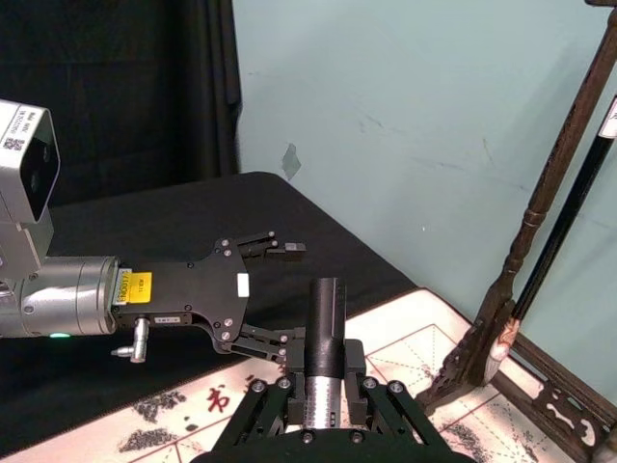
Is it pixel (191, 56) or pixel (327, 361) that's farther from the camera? pixel (191, 56)
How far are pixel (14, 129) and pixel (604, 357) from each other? 46.2 cm
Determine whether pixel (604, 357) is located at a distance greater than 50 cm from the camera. nope
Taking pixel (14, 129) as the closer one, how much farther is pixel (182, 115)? 71.1 cm
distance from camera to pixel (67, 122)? 74.2 cm
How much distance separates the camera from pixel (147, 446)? 31.3 cm
